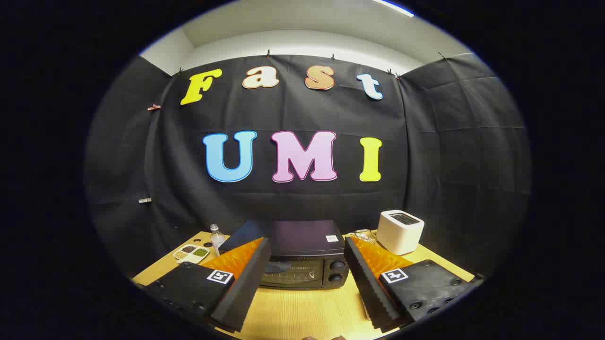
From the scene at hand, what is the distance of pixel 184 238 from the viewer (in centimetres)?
72.8

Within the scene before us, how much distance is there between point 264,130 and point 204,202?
61.4 centimetres

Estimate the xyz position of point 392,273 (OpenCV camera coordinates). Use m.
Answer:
(0.050, 0.064, 0.061)

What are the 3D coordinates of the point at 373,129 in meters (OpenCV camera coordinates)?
(0.438, -0.351, 0.901)

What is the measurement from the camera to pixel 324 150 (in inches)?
33.73

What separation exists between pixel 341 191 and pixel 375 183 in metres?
0.233

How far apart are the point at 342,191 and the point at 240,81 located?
3.524ft

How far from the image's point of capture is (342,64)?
0.886 metres

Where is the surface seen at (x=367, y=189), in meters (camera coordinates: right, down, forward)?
(0.373, 0.094, 0.892)

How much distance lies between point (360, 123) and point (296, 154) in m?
0.475

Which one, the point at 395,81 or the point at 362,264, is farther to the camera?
the point at 395,81

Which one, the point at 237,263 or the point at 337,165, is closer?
the point at 237,263

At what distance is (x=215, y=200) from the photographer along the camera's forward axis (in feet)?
2.593

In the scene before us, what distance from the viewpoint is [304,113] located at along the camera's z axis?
854 mm

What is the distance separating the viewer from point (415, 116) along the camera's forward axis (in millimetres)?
885

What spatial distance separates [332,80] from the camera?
2.872 feet

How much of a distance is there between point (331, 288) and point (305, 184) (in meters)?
0.623

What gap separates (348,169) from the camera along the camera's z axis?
2.882 feet

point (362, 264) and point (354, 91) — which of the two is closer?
point (362, 264)

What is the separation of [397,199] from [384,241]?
523 millimetres

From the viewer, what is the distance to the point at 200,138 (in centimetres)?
78.2
